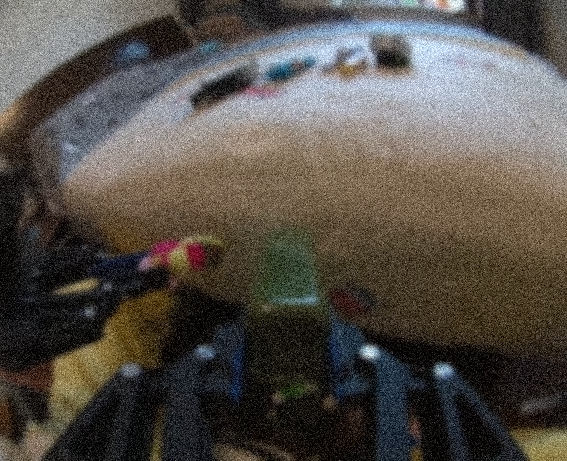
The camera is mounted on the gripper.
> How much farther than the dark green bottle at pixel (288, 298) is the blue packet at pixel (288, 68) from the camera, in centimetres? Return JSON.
{"value_cm": 23.3}
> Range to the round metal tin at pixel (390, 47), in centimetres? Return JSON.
{"value_cm": 25.6}
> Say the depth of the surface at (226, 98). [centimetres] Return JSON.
{"value_cm": 33.4}
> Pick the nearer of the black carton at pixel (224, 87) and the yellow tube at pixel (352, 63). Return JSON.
{"value": "yellow tube"}
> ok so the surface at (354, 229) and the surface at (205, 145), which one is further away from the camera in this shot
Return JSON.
{"value": "surface at (205, 145)"}
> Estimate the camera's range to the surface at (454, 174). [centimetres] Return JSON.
{"value_cm": 12.8}
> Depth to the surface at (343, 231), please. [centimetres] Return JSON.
{"value_cm": 17.1}
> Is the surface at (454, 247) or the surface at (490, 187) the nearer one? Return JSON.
{"value": "surface at (490, 187)"}
